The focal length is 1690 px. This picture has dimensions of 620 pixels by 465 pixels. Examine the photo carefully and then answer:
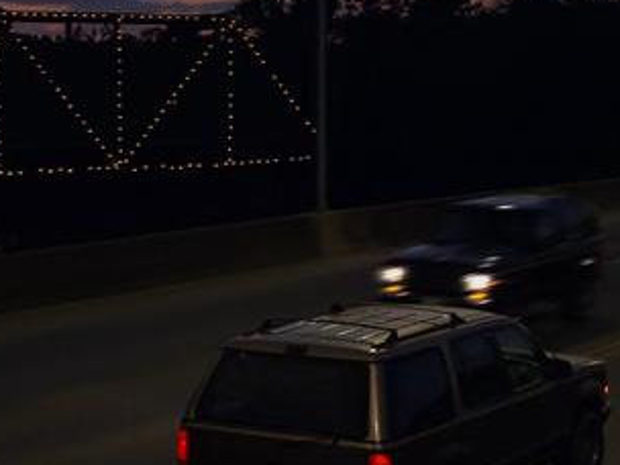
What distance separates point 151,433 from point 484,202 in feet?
29.0

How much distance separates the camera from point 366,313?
11.7 m

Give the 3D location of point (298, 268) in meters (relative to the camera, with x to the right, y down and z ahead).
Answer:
(-0.21, 0.66, 31.26)

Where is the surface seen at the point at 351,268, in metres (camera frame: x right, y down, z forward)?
(0.77, 0.66, 31.12)

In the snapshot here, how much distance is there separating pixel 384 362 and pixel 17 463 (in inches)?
193

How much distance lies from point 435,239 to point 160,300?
17.6 ft

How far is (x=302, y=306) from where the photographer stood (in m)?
25.2

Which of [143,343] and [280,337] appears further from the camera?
[143,343]

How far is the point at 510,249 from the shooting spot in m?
22.0

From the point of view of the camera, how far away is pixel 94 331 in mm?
22815

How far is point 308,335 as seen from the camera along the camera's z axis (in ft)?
35.0

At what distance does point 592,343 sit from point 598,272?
2.77 metres

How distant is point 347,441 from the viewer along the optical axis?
10058 mm

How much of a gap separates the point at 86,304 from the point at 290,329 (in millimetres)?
15252

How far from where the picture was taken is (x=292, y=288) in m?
27.8

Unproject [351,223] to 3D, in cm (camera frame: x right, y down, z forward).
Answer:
(85, -18, 3452)

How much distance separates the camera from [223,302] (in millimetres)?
25949

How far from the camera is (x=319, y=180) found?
3380 centimetres

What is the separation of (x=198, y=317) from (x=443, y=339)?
43.9ft
